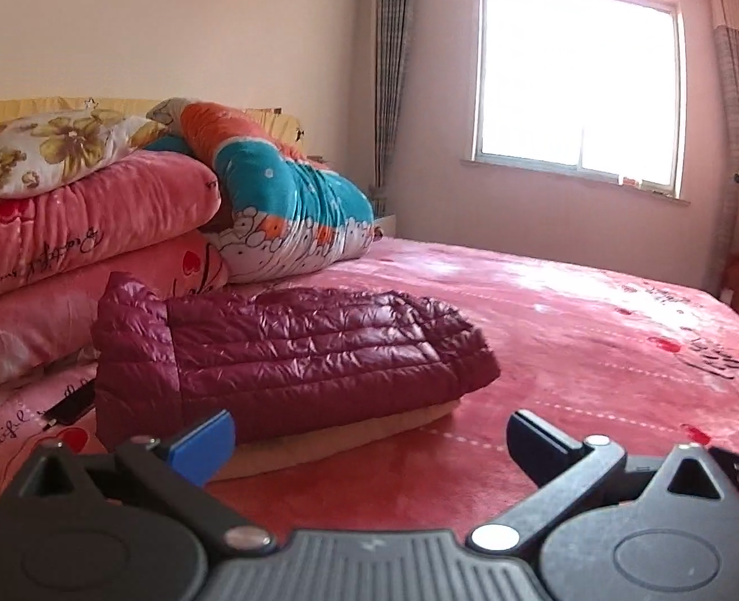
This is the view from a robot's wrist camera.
Find the depth of point (505, 85). In metres, please.
=> 2.242 meters
Estimate the depth separation of point (419, 140) relative to point (266, 109). In metres, please.
=> 0.711 meters
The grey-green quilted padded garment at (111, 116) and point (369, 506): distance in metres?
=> This photo doesn't show any grey-green quilted padded garment.
